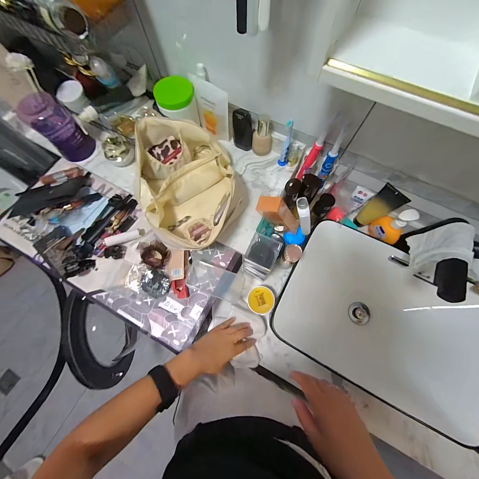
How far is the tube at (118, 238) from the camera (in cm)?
52.3
